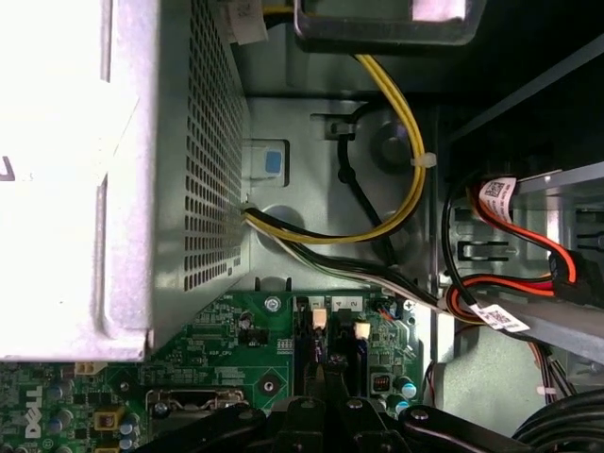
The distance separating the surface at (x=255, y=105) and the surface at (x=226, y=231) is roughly 11 centimetres.
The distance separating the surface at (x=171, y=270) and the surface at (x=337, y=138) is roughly 16 centimetres.
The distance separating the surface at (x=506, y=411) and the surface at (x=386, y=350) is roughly 9 centimetres.
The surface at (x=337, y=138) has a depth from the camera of 21 centimetres.
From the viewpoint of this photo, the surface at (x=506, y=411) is 22 centimetres away.
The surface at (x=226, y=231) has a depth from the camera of 13 centimetres.
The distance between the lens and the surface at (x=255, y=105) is 21 centimetres.
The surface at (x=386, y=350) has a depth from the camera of 20 centimetres.
